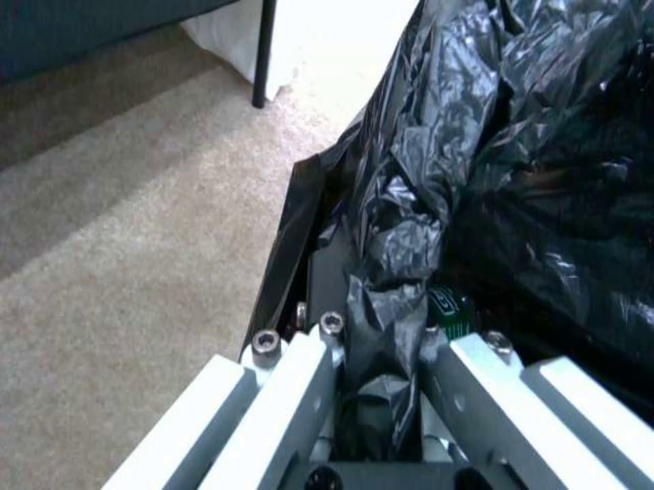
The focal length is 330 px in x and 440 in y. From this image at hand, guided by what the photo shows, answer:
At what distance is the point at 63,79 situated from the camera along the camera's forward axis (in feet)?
1.784

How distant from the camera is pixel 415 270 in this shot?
96mm

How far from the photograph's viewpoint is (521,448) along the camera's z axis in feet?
0.214

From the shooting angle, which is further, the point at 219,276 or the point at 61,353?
the point at 219,276

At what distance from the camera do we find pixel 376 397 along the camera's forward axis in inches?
3.59

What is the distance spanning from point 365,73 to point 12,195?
725 mm

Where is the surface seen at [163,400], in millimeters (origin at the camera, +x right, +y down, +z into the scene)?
(-184, 134, 367)

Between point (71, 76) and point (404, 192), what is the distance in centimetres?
67.2

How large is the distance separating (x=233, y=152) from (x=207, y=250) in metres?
0.167

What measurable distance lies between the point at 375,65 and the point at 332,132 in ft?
0.961

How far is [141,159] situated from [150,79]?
16.1 cm

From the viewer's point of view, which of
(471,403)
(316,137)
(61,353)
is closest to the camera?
(471,403)

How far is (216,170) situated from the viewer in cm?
55.2

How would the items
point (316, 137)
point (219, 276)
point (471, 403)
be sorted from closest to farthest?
1. point (471, 403)
2. point (219, 276)
3. point (316, 137)

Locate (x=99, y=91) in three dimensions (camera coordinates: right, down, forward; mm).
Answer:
(-387, -189, 555)

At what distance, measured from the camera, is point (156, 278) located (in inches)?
16.93

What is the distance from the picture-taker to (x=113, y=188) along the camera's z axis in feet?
1.555

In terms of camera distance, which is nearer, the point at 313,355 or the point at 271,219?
the point at 313,355

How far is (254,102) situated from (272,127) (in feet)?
0.189

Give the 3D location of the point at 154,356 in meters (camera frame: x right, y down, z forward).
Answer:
(-0.203, 0.102, 0.384)

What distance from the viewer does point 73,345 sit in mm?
363

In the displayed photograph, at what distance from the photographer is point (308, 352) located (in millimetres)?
86

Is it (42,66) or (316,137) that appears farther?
(316,137)
